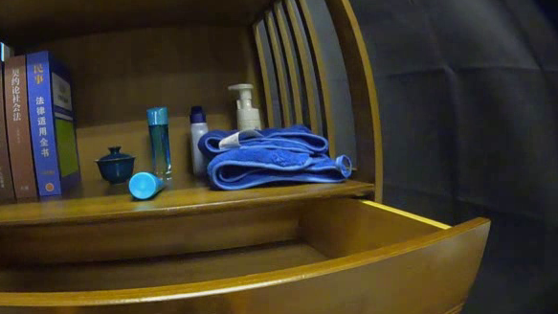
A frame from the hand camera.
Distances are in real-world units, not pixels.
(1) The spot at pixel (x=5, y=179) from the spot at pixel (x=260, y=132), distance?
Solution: 406 mm
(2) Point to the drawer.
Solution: (x=156, y=302)
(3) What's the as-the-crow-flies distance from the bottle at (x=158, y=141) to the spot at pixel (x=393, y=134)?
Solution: 723 mm
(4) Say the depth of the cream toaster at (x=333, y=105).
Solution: I don't see a cream toaster.
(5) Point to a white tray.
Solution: This photo doesn't show any white tray.
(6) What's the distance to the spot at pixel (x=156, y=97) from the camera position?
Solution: 611 mm
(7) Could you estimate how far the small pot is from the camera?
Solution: 463 mm
